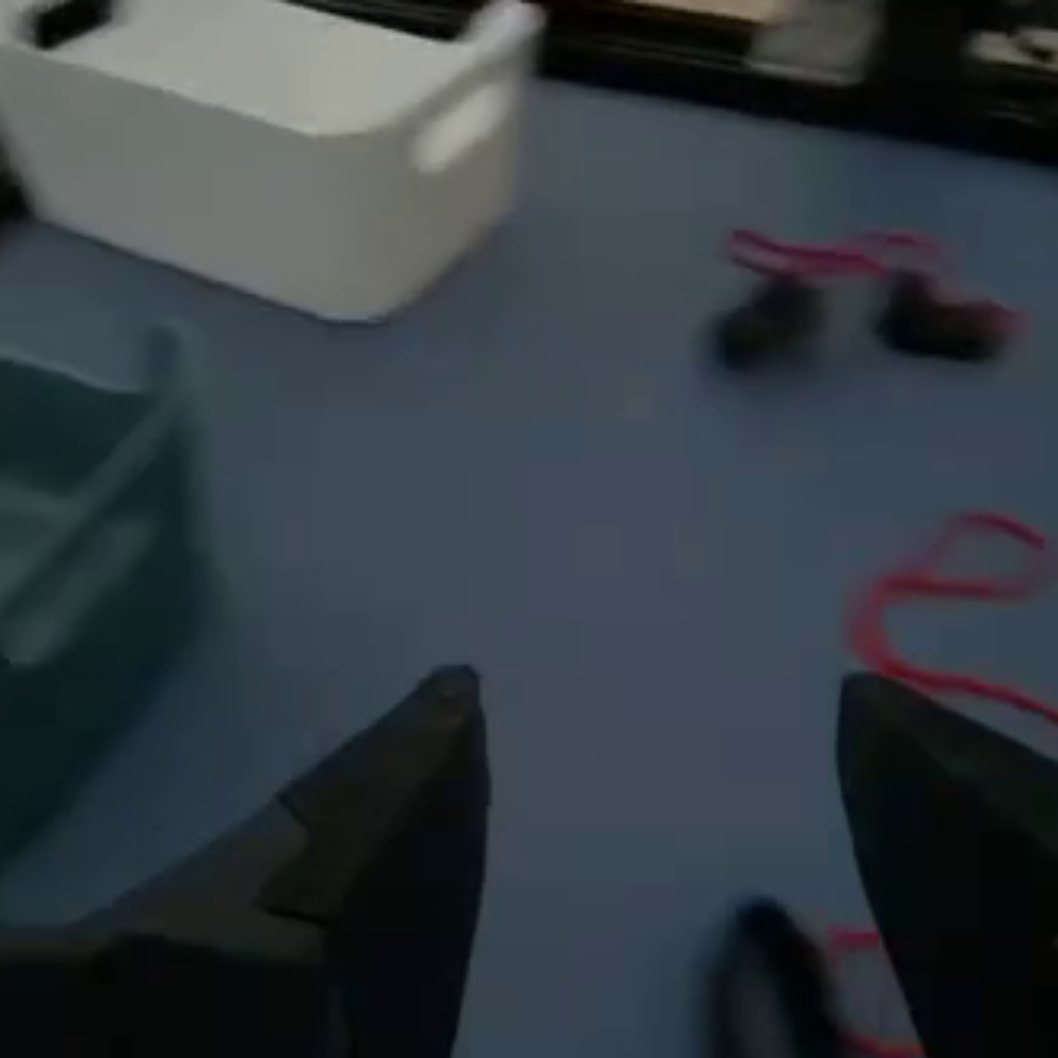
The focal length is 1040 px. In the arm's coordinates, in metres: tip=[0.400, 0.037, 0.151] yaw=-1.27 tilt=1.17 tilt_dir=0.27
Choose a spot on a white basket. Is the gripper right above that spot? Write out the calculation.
White basket: at (270, 142)
Spot straight below the gripper: below the picture
Error right in the picture ≈ -0.108 m
Error up in the picture ≈ 0.271 m
Picture right, in the arm's axes = (cos(yaw), sin(yaw)) = (cos(-1.27), sin(-1.27)) = (0.296, -0.955)
Picture up, in the arm's axes = (-sin(yaw), cos(yaw)) = (0.955, 0.296)
Move = error right × picture right + error up × picture up = -0.108 × (0.296, -0.955) + 0.271 × (0.955, 0.296) = (0.227, 0.183) m
Goal = tip + move = (0.400, 0.037) + (0.227, 0.183) = (0.627, 0.220) m
Distance to move = √(0.227² + 0.183²) = 0.292 m
Lined up (within 0.02 m)? 0.292 ≥ 0.02, so no
